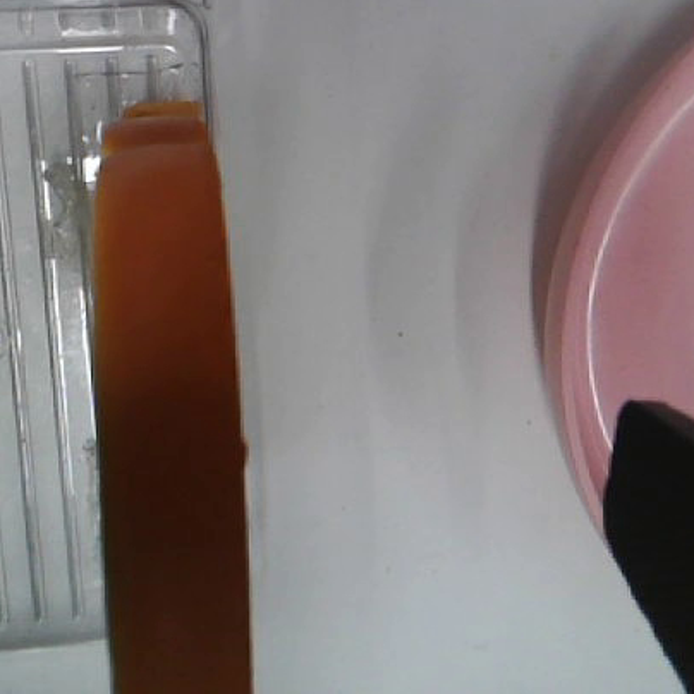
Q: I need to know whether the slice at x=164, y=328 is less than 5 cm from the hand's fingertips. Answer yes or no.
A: Yes
